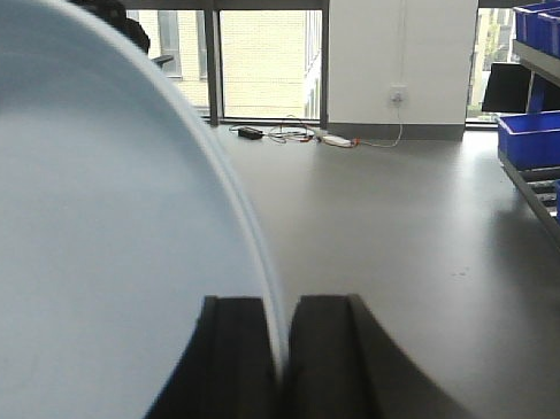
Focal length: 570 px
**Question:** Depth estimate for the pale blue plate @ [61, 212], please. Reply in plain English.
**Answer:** The pale blue plate @ [61, 212] sits 15.8 centimetres from the camera.

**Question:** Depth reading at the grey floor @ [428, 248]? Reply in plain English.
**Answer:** The depth at the grey floor @ [428, 248] is 236.5 centimetres.

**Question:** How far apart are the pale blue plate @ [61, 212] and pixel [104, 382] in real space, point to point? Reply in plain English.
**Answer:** Between the pale blue plate @ [61, 212] and pixel [104, 382], the distance is 4.8 centimetres.

